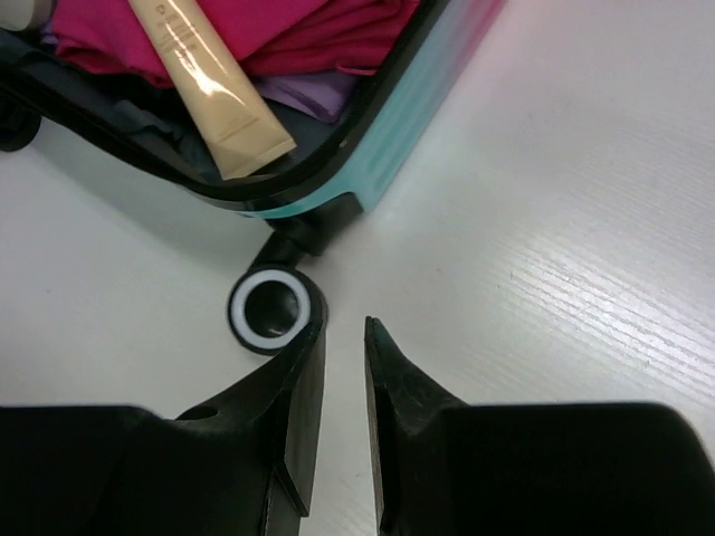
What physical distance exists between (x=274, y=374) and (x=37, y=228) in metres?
0.377

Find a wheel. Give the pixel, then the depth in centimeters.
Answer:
[268,313], 28.2 centimeters

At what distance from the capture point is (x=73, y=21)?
26.8 centimetres

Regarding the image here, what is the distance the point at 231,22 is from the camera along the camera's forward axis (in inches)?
9.75

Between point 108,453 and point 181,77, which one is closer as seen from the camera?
point 108,453

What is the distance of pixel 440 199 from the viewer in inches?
11.77

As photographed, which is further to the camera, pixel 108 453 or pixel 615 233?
pixel 615 233

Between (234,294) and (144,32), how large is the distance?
16.1 cm

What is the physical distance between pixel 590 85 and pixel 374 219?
6.72 inches

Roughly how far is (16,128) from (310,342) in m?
0.419

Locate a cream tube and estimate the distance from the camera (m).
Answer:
[212,101], 0.238 m

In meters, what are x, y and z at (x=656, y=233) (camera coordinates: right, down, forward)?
(0.180, -0.023, 0.266)

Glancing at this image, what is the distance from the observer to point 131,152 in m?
0.225

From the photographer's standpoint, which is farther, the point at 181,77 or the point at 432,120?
the point at 432,120

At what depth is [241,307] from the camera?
11.09 inches

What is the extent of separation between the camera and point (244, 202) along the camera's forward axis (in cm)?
21.2

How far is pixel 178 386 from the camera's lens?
310mm

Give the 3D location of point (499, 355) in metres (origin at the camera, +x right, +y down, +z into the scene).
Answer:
(0.086, 0.052, 0.269)

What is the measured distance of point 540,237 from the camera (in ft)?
0.918
